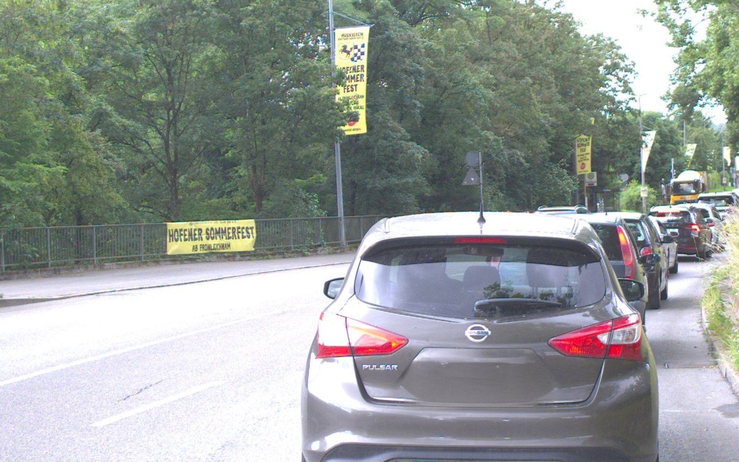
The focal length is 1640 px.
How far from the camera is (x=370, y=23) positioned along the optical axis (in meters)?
58.6

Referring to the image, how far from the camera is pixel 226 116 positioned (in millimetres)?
51821

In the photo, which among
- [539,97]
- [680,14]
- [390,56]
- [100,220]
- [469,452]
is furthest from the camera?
[539,97]

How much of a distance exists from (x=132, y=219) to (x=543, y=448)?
38733mm

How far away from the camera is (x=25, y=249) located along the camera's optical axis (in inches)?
1527

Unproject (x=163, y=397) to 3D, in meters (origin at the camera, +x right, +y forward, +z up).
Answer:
(-1.69, 13.48, -1.35)

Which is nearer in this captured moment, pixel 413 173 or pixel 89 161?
pixel 89 161

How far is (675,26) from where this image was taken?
4601cm

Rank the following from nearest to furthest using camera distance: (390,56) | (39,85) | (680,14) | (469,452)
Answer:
(469,452)
(39,85)
(680,14)
(390,56)

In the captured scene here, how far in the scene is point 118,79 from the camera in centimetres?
5157

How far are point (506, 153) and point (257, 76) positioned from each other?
74.0 ft

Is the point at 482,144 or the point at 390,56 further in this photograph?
the point at 482,144

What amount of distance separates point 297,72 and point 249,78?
8.44m

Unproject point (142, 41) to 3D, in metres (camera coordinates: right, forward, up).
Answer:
(-6.76, 49.16, 5.60)

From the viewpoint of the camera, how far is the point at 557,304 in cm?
772

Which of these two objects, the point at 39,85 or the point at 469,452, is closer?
the point at 469,452

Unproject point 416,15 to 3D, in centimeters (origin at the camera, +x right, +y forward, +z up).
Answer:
(208, 7329, 956)

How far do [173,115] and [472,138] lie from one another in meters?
17.6

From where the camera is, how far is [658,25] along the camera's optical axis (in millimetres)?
44040

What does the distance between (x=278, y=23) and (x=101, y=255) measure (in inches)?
459

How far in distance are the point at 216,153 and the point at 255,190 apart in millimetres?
6262

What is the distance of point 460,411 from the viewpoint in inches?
299

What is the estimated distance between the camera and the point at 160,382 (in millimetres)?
14589
